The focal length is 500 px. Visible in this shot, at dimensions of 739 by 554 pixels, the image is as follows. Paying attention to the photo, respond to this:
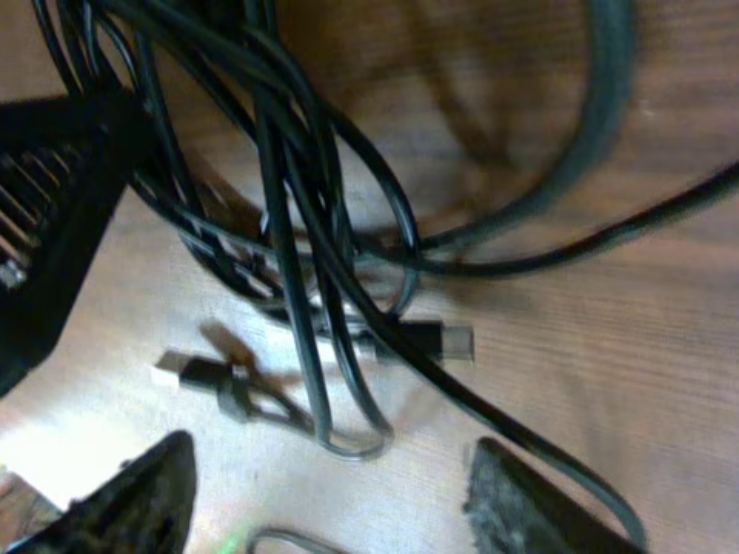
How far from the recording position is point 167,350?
222 millimetres

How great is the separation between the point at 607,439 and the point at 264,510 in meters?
0.18

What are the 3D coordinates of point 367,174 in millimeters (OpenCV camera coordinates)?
(-1, -25, 121)

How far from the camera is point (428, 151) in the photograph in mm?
109

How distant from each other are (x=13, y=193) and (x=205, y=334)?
9.2 centimetres

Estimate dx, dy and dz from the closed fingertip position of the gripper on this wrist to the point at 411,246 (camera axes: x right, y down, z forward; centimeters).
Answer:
(1.6, -4.2, 2.1)

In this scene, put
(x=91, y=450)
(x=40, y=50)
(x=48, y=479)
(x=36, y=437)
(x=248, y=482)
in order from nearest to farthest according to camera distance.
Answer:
(x=40, y=50), (x=248, y=482), (x=91, y=450), (x=36, y=437), (x=48, y=479)

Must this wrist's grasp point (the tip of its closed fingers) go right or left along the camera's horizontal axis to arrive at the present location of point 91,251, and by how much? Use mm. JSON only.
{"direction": "left", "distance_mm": 69}

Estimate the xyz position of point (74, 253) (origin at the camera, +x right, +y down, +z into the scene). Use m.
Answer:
(-0.078, -0.006, 0.127)

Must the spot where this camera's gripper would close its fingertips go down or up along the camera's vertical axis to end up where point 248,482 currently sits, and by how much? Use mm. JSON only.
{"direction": "down", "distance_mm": 64}

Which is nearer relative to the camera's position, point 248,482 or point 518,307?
point 518,307

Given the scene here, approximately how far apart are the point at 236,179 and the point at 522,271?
0.09m

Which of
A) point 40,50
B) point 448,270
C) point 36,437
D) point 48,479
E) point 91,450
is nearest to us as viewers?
point 448,270

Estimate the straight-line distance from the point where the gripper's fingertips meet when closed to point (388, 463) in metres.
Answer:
0.08

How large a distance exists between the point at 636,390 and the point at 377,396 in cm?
7.2

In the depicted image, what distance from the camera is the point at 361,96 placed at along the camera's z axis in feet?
0.37

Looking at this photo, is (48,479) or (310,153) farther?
(48,479)

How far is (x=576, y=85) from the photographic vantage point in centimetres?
8.9

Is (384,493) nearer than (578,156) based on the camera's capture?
No

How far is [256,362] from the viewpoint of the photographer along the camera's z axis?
0.606 feet

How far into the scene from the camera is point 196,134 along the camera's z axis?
0.15 m

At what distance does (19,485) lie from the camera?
6.808ft

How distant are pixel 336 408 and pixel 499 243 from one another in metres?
0.09

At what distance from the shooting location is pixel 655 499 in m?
0.12

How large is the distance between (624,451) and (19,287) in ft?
0.48

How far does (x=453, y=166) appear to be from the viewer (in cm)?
10.8

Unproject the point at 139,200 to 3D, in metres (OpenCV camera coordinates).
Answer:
(-0.086, -0.028, 0.180)
